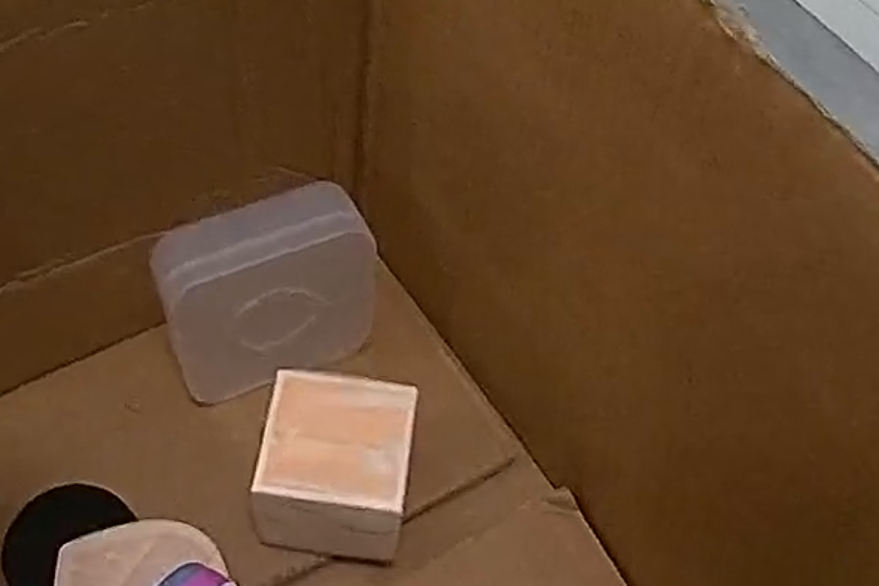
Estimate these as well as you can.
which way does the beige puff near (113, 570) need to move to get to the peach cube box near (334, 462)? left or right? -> right
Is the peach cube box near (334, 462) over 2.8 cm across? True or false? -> True.
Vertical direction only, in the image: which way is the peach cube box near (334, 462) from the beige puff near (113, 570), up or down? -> up
